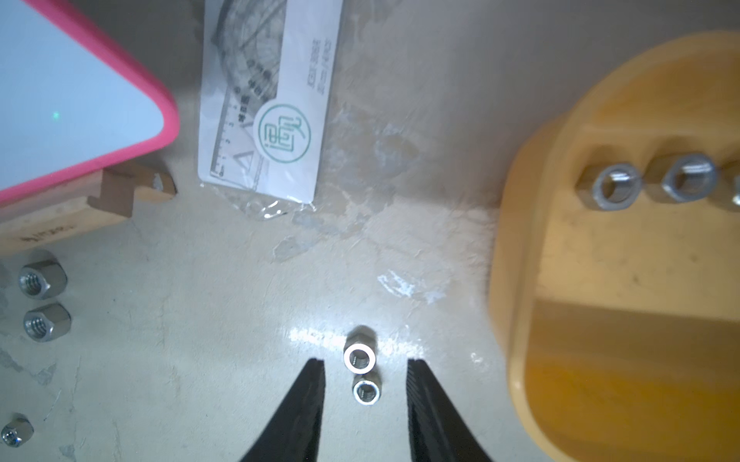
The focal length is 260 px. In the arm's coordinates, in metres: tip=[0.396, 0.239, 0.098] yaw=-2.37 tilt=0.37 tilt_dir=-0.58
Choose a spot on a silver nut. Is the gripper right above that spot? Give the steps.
Silver nut: at (671, 181)
Going straight down, the gripper lands at: (377, 294)
Offset right in the picture ≈ 0.156 m
Offset up in the picture ≈ 0.070 m
Picture right, in the arm's axes = (cos(yaw), sin(yaw)) = (cos(-2.37), sin(-2.37)) = (-0.717, -0.697)
Picture up, in the arm's axes = (-sin(yaw), cos(yaw)) = (0.697, -0.717)
Move = offset right * picture right + offset up * picture up = 0.156 * (-0.717, -0.697) + 0.070 * (0.697, -0.717) = (-0.063, -0.159) m
Target = tip + move = (0.396, 0.239) + (-0.063, -0.159) = (0.333, 0.080) m
Length of the move = sqrt((-0.063)^2 + (-0.159)^2) = 0.171 m
Lined up (within 0.02 m)? 0.171 >= 0.02, so no
